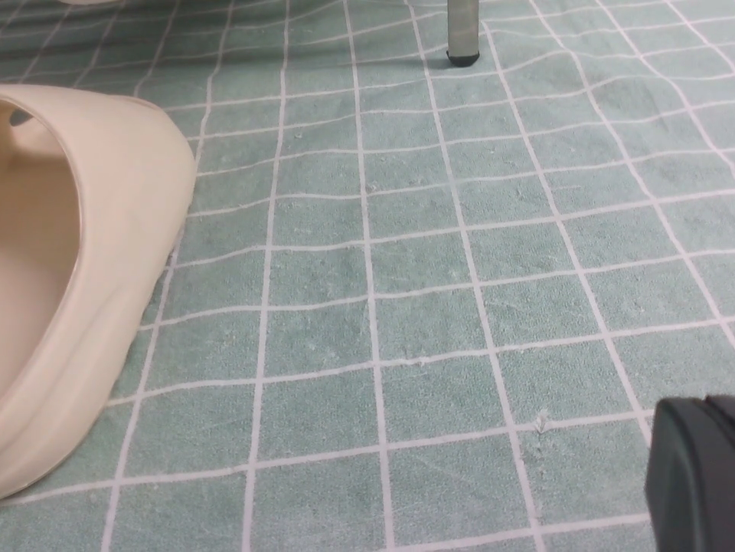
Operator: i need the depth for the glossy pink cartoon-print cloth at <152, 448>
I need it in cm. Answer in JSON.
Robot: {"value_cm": null}
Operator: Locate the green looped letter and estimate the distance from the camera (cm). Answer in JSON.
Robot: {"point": null, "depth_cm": null}
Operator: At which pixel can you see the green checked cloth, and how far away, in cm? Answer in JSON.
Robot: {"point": [455, 269], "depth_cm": 31.9}
